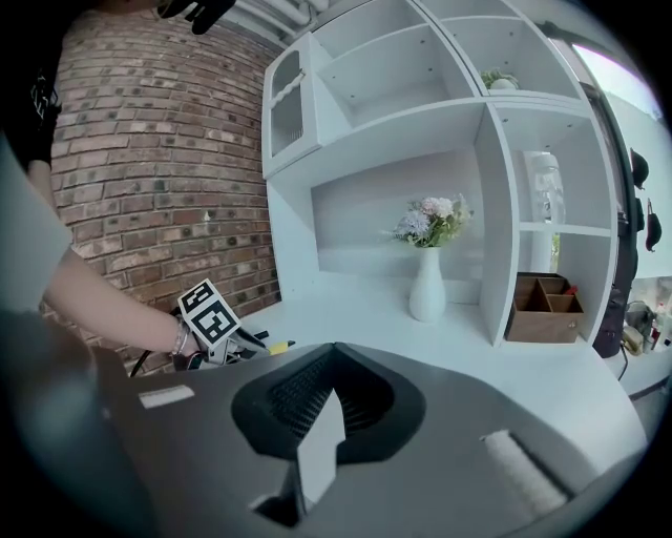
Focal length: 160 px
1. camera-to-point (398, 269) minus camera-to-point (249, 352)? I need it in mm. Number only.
394
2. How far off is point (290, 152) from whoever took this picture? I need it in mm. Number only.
433
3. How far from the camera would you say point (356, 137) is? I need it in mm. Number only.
340
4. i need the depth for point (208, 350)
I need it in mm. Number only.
194
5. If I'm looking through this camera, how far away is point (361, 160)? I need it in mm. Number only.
479
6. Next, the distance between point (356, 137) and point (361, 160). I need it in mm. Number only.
146
